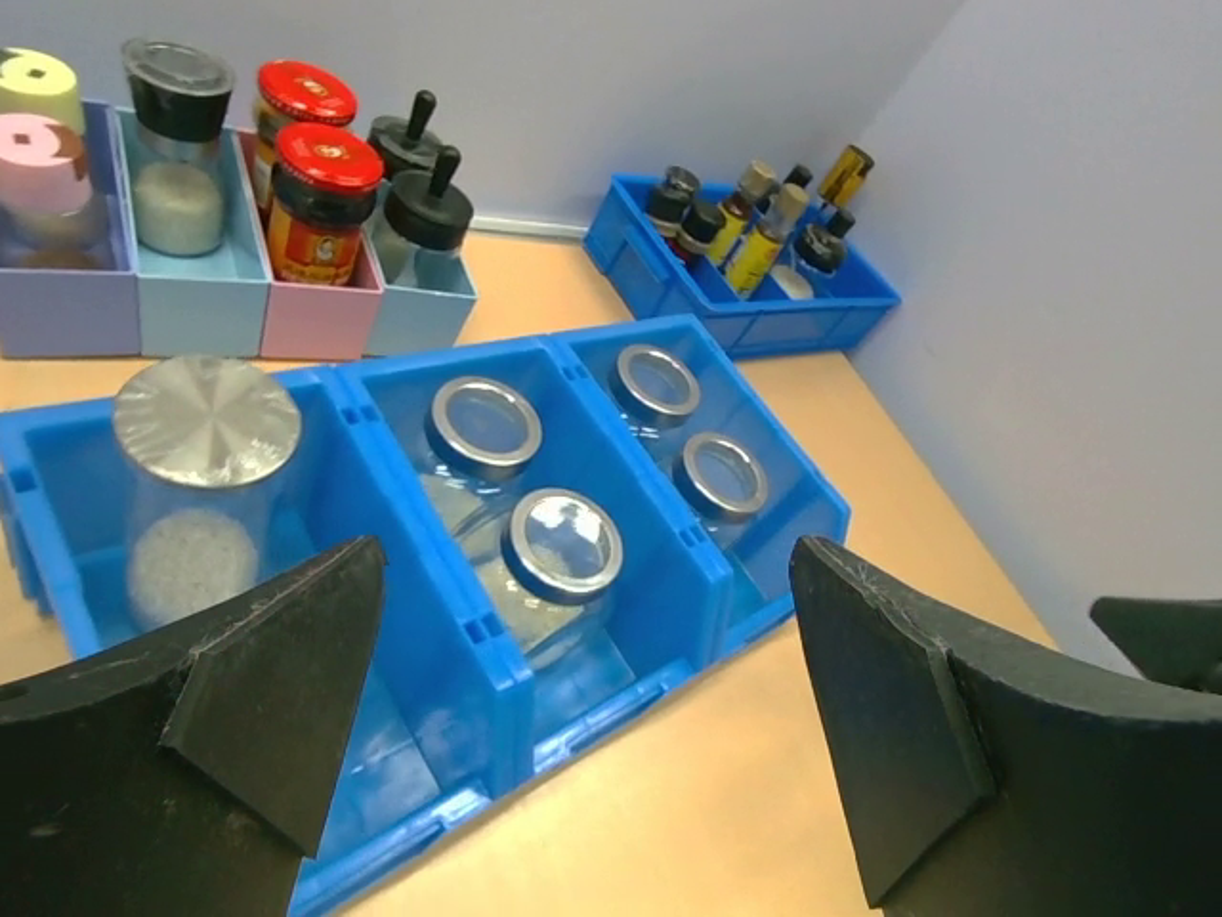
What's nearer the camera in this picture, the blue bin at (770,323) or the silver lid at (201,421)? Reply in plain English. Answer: In the depth comparison of the blue bin at (770,323) and the silver lid at (201,421), the closer one is the silver lid.
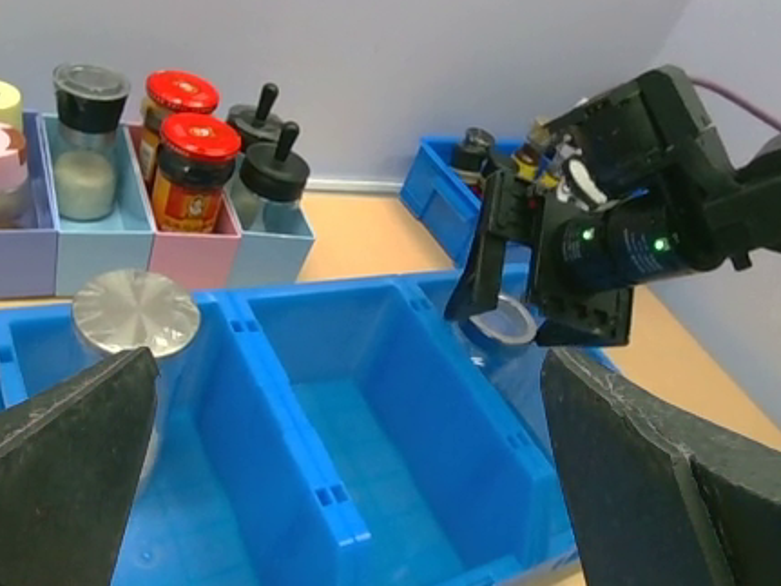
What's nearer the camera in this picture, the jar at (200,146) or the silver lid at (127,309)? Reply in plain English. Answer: In the depth comparison of the jar at (200,146) and the silver lid at (127,309), the closer one is the silver lid.
